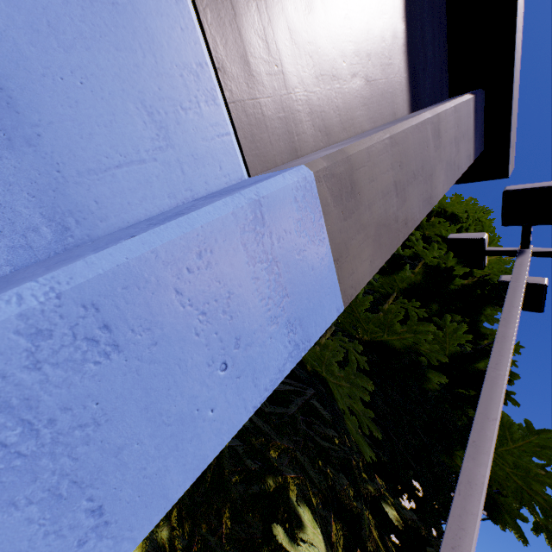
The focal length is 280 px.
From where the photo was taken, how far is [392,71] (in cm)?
317

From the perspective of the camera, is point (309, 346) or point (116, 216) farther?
point (309, 346)

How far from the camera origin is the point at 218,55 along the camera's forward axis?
1.58m

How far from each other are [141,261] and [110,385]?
1.30 ft

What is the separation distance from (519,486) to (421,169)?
402 cm

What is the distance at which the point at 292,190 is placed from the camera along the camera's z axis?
1.39m

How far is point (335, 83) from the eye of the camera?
2.40 metres

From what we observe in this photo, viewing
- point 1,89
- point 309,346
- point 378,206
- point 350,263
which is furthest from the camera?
point 378,206

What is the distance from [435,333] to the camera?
12.4 feet

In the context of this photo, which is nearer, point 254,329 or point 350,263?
point 254,329

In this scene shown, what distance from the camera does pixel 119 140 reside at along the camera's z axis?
126 centimetres

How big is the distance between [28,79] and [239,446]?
473 centimetres

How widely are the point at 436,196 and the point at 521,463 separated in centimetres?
335

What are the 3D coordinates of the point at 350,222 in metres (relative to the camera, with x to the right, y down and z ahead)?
(0.49, -0.35, 1.82)

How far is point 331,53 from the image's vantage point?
2.32m

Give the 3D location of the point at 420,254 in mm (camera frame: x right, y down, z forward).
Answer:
(3860, -565, 7375)

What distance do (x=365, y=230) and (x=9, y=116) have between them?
1.89 metres

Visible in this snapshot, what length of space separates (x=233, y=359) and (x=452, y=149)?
3757 mm

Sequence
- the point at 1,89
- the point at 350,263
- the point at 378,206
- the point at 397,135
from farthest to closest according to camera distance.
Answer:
the point at 397,135 > the point at 378,206 > the point at 350,263 > the point at 1,89

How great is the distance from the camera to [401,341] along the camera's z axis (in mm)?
3619

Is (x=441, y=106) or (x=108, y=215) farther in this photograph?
(x=441, y=106)

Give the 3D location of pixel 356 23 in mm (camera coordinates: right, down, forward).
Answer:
(746, -2335, 2555)

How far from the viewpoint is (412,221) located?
8.64ft
